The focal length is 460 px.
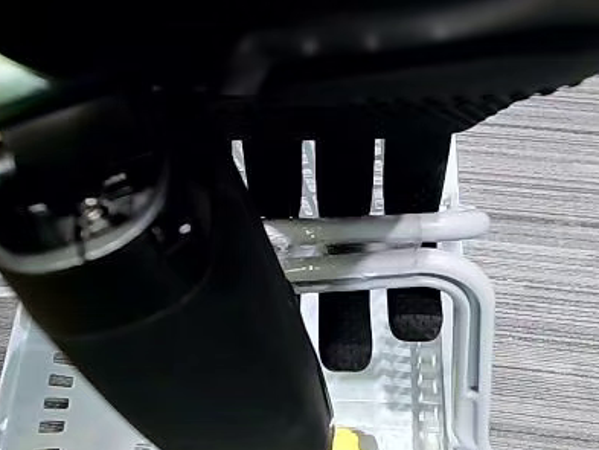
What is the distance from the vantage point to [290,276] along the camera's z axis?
0.332 ft

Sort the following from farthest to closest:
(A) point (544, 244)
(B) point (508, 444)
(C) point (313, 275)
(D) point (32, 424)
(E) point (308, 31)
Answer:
(A) point (544, 244) > (B) point (508, 444) > (D) point (32, 424) > (C) point (313, 275) > (E) point (308, 31)

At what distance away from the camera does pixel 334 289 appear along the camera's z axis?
0.101 metres

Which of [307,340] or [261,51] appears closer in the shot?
[261,51]

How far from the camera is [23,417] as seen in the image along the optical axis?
0.868 ft

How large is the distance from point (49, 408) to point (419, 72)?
31.3 centimetres

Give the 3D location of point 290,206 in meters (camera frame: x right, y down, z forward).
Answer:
(-0.002, -0.005, 0.129)

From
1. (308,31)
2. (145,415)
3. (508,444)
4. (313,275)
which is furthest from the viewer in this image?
(508,444)

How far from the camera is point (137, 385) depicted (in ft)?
0.219

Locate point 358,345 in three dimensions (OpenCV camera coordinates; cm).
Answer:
(1.7, 3.5, 12.9)

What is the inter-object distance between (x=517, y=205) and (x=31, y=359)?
722mm

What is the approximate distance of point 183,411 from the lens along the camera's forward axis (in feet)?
0.236

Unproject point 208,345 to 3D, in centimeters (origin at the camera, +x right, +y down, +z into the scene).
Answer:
(-1.3, 1.8, 6.6)

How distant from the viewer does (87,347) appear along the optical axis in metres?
0.061

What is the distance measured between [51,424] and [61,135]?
11.49 inches

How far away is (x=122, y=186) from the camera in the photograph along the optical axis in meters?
0.057

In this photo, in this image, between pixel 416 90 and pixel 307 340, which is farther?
pixel 307 340

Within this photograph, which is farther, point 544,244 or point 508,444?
point 544,244

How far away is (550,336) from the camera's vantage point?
0.624 meters

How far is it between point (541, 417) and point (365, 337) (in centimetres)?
56.4

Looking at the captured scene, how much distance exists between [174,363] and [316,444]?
0.044 metres

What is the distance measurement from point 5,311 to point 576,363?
82.6 cm

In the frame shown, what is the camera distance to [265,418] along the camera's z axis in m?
0.079
